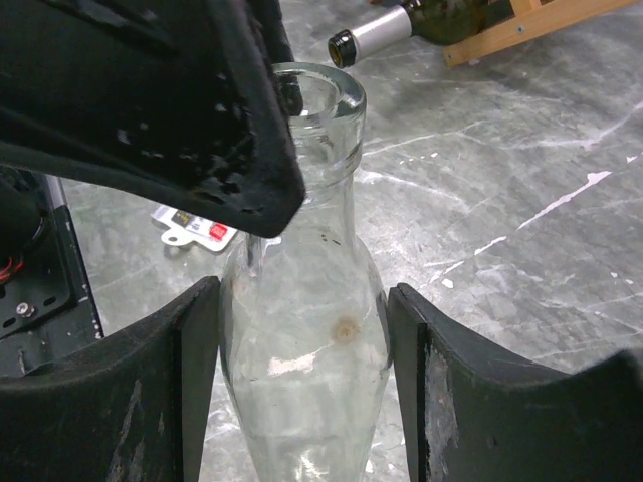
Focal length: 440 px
Which of these two is further from the camera: point (194,403), point (168,257)? Point (168,257), I'd say.
Tell me the distance between the camera and point (640,285). (Unit: mm) I'd say 313 millimeters.
Checking: how far is point (641,280) from my camera right now? (Unit: mm) Around 315 millimeters.
Estimate, in the real 3D scene, the distance from point (194,403) to point (640,285). (Unit: mm) It comes to 334 millimeters.
distance camera point (158,292)
(Unit: mm) Roughly 365 millimeters.
